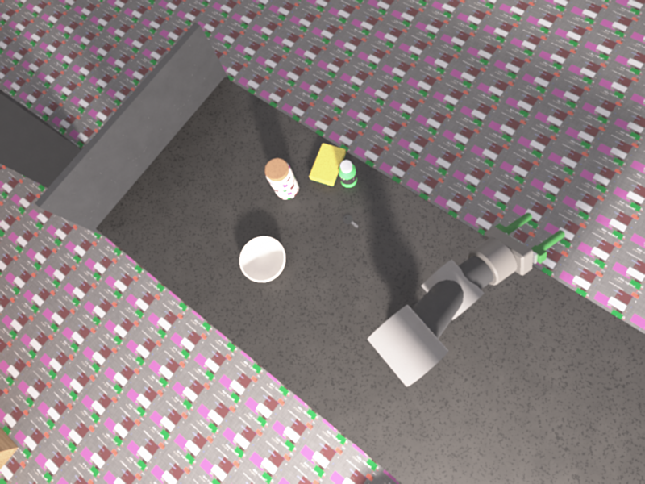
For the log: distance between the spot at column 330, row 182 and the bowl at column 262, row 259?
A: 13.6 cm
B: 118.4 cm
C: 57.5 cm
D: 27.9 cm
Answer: D
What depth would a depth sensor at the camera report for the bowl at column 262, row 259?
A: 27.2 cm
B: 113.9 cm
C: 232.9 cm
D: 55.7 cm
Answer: B
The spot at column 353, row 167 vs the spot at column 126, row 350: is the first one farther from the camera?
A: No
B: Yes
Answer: A
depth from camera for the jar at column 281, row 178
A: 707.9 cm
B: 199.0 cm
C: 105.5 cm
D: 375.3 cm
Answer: C
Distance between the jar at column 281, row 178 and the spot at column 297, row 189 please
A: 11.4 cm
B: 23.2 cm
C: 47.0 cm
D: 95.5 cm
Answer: A
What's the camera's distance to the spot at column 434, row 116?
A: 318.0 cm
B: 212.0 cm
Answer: B
